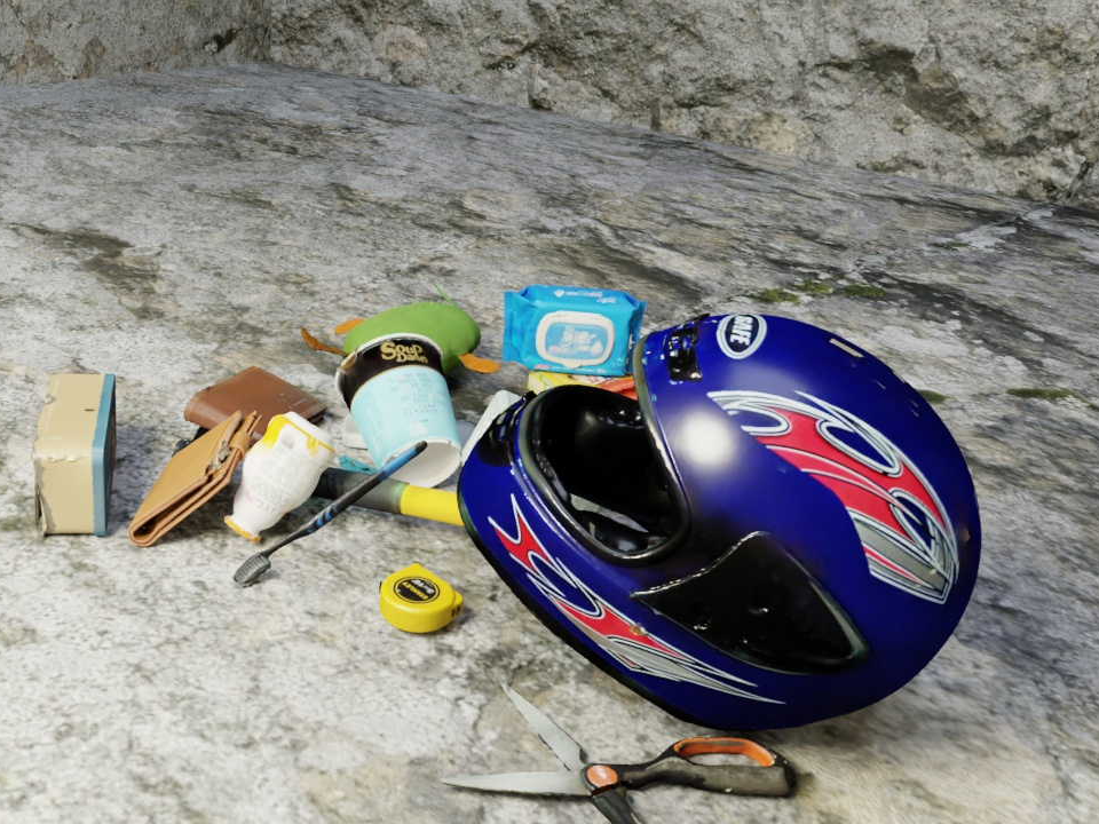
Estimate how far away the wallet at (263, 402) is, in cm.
106.1
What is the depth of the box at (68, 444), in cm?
91.3
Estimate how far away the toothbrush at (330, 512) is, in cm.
83.8
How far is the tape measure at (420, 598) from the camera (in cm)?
80.0
